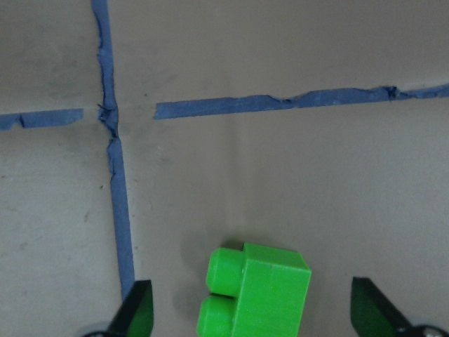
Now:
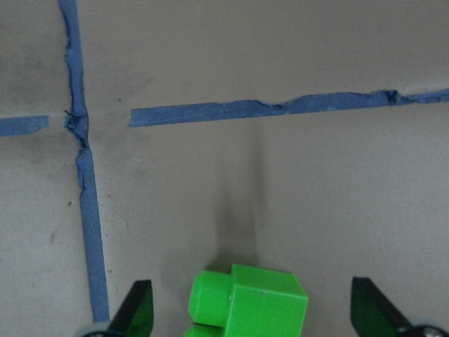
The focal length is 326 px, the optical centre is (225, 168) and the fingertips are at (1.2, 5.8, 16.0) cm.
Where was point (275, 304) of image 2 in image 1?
[282, 276]
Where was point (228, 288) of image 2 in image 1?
[241, 262]
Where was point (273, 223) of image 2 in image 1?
[281, 206]
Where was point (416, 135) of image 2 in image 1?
[413, 128]
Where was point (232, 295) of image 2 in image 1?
[244, 268]
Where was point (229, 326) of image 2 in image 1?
[242, 296]
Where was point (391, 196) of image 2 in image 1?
[389, 183]
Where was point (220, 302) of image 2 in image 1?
[234, 275]
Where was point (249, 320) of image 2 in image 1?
[259, 290]
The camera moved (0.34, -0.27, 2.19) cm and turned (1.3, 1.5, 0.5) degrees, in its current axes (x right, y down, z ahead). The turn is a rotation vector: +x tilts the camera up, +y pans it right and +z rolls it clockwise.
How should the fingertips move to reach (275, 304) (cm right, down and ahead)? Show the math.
Same point in image 1: (282, 276)
Lens distortion: small
Corrected for the turn = (282, 276) rotated by (-1.3, -1.5, -0.5) degrees = (275, 283)
Parallax in y = 283 − 304 = -21 px
Pixels from centre = 283 − 168 = 115 px
Depth = (focal length × move down − pixels from centre × move ahead) / parallax = (326 × (-0.27) − 115 × 2.19) / (-21) = (-88.02 − 251.85) / (-21) = -339.87 / (-21) = 16.2 cm
Right of the camera = (x − centre x) × depth / focal length = (275 − 225) × 16.2 / 326 = 2.5 cm
Down from the camera = (y − centre y) × depth / focal length = (304 − 168) × 16.2 / 326 = 6.8 cm
Offset = (right, down, depth) − fingertips = (2.5, 6.8, 16.2) − (1.2, 5.8, 16.0) = (1.3, 1.0, 0.2) cm
Would the fingertips close on that exact spot? maybe
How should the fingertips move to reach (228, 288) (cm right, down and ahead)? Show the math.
Same point in image 1: (241, 262)
Lens distortion: small
Corrected for the turn = (241, 262) rotated by (-1.3, -1.5, -0.5) degrees = (233, 270)
Parallax in y = 270 − 288 = -18 px
Pixels from centre = 270 − 168 = 102 px
Depth = (focal length × move down − pixels from centre × move ahead) / parallax = (326 × (-0.27) − 102 × 2.19) / (-18) = (-88.02 − 223.38) / (-18) = -311.4 / (-18) = 17.3 cm
Right of the camera = (x − centre x) × depth / focal length = (228 − 225) × 17.3 / 326 = 0.2 cm
Down from the camera = (y − centre y) × depth / focal length = (288 − 168) × 17.3 / 326 = 6.4 cm
Offset = (right, down, depth) − fingertips = (0.2, 6.4, 17.3) − (1.2, 5.8, 16.0) = (-1.0, 0.6, 1.3) cm
Would the fingertips close on that exact spot? maybe
